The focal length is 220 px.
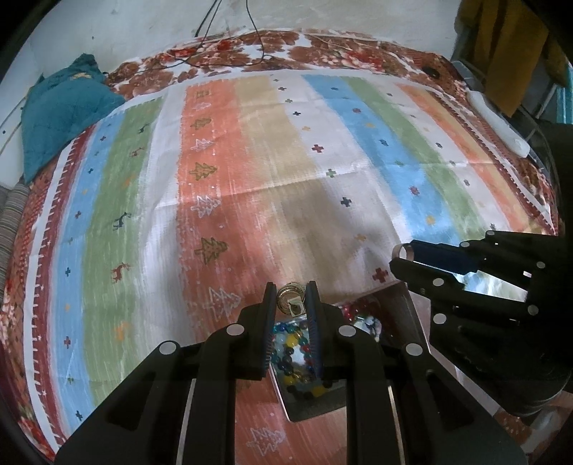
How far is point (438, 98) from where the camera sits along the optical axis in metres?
0.593

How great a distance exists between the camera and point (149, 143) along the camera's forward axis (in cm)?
34.0

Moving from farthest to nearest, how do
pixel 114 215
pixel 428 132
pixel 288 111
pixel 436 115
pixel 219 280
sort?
1. pixel 436 115
2. pixel 428 132
3. pixel 288 111
4. pixel 114 215
5. pixel 219 280

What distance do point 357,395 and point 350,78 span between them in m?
0.728

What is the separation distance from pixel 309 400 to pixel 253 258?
0.175 meters

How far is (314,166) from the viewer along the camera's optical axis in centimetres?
33.4

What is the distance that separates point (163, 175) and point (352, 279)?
0.323m

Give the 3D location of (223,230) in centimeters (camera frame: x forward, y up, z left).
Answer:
(27.1, 0.7, 8.5)

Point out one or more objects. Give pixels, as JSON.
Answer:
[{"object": "silver ring", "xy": [402, 251]}, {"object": "teal cushion", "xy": [61, 107]}, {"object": "gold ring", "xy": [287, 295]}]

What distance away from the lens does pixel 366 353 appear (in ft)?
0.215

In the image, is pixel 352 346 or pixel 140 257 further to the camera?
pixel 140 257

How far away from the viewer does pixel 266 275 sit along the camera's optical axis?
249mm

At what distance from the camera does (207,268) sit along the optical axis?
244 millimetres

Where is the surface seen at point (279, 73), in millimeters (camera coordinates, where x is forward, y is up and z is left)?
(499, 462, 30)

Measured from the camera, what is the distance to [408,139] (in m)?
0.402

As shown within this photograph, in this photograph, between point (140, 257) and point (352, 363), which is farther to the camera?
point (140, 257)

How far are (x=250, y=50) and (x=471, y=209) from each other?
802mm

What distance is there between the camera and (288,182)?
1.036 feet
